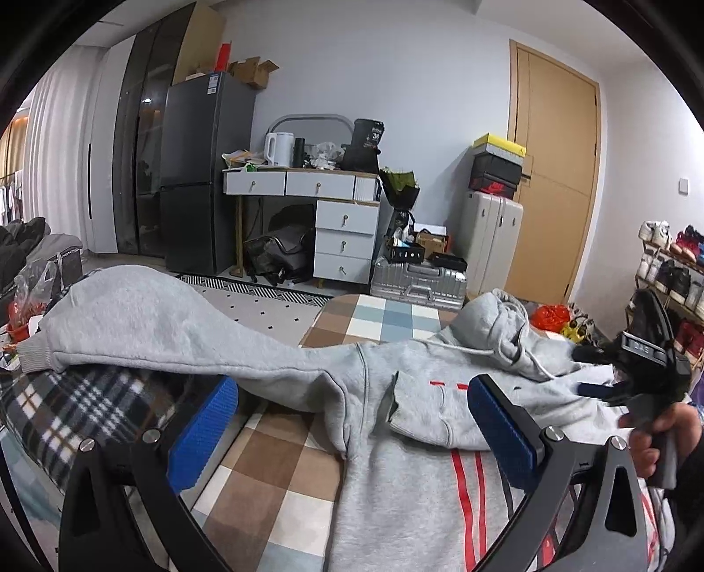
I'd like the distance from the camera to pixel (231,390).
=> 0.10 m
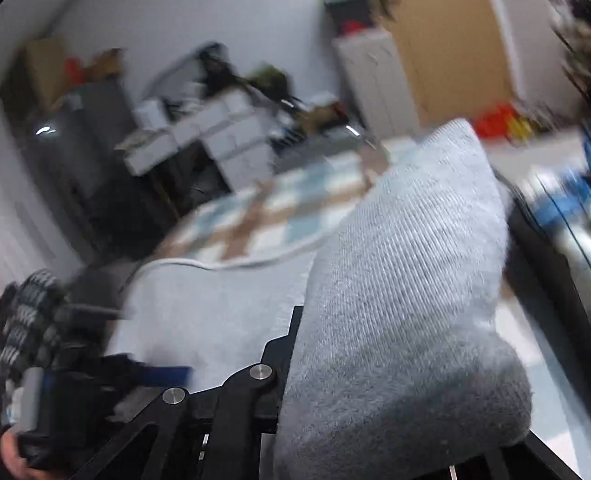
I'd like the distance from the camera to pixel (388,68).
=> 1.10 m
